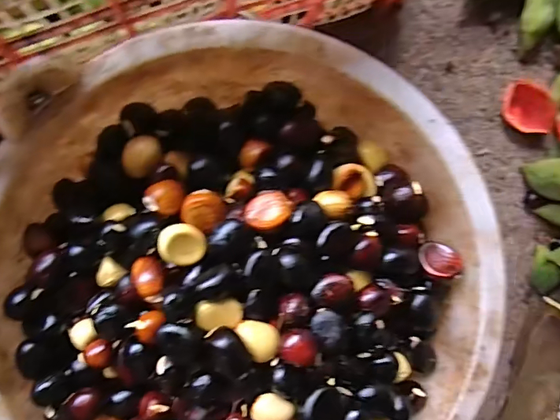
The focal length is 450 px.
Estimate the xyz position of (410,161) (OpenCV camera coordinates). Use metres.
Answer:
(0.086, -0.031, 0.314)

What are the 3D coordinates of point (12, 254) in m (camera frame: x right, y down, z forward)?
(-0.173, 0.029, 0.277)

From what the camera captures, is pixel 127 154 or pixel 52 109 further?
pixel 127 154

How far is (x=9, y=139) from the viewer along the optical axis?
0.25 metres

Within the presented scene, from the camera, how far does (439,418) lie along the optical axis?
0.28 meters

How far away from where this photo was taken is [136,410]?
279 millimetres

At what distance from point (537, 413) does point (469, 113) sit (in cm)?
31.8

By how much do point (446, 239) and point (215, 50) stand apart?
19.0cm

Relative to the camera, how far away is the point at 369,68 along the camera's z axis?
27.6 centimetres

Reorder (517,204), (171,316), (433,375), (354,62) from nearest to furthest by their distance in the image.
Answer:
(171,316), (354,62), (433,375), (517,204)

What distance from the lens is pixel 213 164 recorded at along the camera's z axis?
0.30m

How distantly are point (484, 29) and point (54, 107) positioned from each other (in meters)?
0.46

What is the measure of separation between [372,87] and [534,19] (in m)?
0.33

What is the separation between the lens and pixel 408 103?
0.917 feet

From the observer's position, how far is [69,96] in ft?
0.86

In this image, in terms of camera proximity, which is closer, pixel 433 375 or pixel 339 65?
pixel 339 65

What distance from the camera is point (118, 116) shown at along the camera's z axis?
0.29 meters

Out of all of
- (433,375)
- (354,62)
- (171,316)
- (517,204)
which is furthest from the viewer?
(517,204)

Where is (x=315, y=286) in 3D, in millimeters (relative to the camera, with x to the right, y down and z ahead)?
(21, 49, 284)

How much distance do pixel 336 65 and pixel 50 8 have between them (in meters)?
0.17

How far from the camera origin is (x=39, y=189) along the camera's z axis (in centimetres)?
28.9

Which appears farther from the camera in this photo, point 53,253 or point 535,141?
point 535,141

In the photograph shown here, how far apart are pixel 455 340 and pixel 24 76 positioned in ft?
0.98
